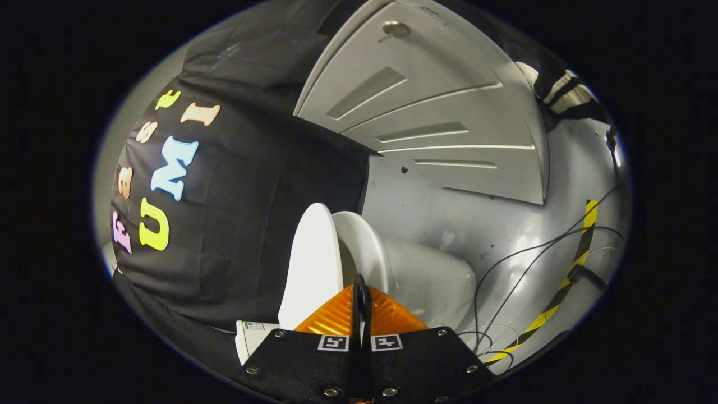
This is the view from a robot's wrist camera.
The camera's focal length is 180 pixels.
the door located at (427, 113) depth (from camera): 17.3 cm
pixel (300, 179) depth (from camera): 90.0 cm
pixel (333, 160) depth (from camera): 100.9 cm
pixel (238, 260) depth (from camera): 73.7 cm
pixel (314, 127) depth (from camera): 93.0 cm
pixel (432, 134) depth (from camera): 22.1 cm
